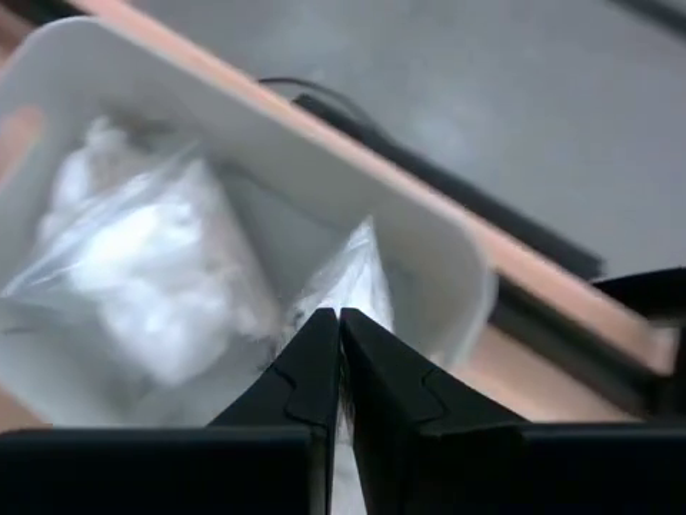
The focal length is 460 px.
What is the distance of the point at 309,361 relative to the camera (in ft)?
0.25

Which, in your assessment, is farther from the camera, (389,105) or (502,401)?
(389,105)

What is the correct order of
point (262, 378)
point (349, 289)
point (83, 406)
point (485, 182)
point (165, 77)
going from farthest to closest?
1. point (485, 182)
2. point (83, 406)
3. point (165, 77)
4. point (349, 289)
5. point (262, 378)

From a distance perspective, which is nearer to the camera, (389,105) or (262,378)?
(262,378)

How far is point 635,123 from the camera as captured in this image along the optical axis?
1.20 meters

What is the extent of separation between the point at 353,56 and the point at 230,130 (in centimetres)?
111.3

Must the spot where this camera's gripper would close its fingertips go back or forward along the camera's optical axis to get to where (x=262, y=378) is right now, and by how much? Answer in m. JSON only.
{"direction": "back", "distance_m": 0.038}

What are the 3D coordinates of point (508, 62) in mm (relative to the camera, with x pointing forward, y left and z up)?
(1214, -417, 496)

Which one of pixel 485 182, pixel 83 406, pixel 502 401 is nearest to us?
pixel 83 406

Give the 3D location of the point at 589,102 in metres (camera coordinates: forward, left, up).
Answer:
(1.201, -0.609, 0.385)

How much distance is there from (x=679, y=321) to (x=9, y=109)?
296 millimetres

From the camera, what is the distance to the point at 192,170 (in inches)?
7.64

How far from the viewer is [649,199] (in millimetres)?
1156

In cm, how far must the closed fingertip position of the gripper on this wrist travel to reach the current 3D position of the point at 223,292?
9.9

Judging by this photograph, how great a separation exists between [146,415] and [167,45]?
19.5 centimetres

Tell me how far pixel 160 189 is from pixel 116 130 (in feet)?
0.16

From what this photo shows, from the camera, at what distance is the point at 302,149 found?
17.2 centimetres

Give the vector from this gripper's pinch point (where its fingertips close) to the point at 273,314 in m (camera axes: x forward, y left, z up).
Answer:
(0.105, 0.033, -0.008)

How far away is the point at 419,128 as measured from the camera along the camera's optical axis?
1166 millimetres

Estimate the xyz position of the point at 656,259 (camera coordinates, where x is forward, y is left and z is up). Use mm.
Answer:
(1125, -716, -5)

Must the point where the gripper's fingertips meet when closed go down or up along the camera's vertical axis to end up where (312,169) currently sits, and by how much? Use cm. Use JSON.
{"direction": "up", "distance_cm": 5.2}

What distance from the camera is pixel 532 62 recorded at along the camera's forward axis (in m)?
1.22

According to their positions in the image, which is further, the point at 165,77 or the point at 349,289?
the point at 165,77

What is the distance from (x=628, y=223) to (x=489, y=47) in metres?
0.55

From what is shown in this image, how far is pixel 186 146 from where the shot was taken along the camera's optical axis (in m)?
0.21

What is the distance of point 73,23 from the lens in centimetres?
16.5

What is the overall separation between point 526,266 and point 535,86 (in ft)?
3.72
